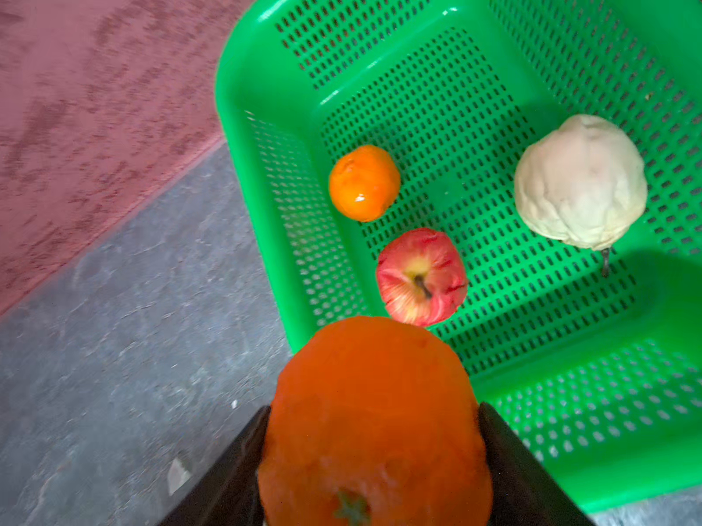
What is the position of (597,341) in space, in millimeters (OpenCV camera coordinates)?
(174, 52, 198)

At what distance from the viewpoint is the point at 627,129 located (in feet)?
0.564

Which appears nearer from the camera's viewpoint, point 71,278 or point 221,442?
point 221,442

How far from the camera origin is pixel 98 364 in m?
0.424

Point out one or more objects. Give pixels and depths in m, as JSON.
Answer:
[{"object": "green basket", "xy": [636, 410], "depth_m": 0.139}, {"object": "red apple", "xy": [423, 275], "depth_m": 0.193}, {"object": "cream bumpy fruit", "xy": [579, 182], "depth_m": 0.160}]

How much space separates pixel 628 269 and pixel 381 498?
0.238 meters

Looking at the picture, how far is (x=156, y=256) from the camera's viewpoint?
40.7 centimetres

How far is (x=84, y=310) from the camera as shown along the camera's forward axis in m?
0.452

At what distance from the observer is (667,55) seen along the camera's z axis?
0.135 m

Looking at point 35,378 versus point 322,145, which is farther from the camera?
point 35,378

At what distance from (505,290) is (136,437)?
0.445 m

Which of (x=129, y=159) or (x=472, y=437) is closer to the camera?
(x=472, y=437)

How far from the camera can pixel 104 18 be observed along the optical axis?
0.846 ft

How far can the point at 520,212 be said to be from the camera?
0.672ft

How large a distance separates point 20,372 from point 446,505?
0.695 m

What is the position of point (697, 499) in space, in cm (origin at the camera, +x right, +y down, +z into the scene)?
(22.0, 14.0, 17.5)

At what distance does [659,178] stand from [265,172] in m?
0.263

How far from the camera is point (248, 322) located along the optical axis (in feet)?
1.092
